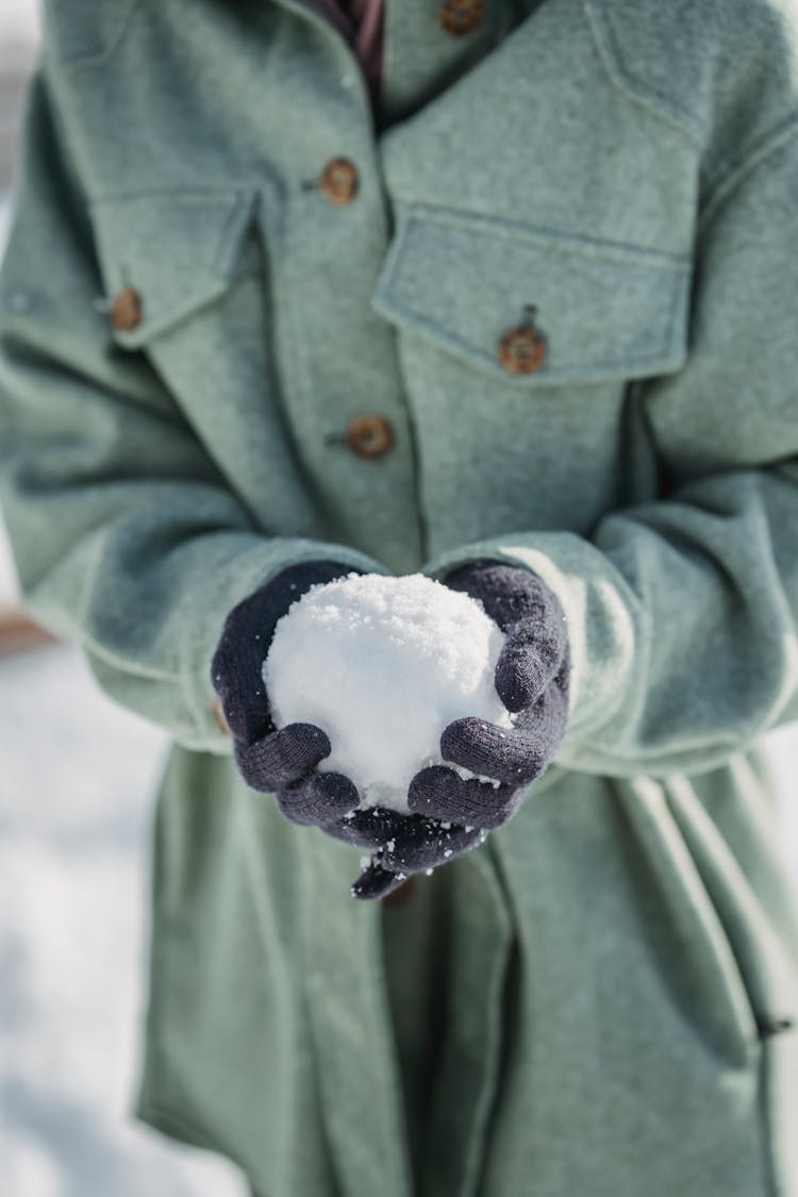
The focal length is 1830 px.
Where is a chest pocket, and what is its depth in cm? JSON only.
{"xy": [545, 276], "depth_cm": 79.7}
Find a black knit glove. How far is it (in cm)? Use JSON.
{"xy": [483, 741], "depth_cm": 66.7}
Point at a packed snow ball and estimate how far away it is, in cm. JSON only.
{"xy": [383, 674], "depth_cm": 69.0}
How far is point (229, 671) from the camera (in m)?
0.712
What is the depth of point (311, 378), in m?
0.845
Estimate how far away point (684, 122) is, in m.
0.751
